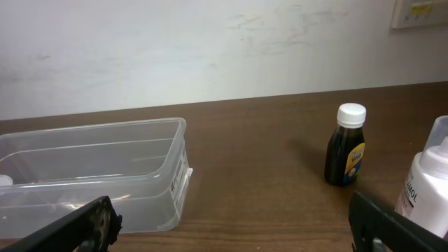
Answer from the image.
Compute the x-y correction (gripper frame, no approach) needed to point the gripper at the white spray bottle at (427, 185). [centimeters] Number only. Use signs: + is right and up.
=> +17, -5
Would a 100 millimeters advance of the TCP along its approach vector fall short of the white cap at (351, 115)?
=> yes
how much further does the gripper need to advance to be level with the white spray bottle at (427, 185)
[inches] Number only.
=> 3
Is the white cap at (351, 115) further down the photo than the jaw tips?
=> no
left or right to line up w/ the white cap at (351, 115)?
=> right
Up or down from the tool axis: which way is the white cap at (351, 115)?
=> down
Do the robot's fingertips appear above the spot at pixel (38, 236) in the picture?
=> yes
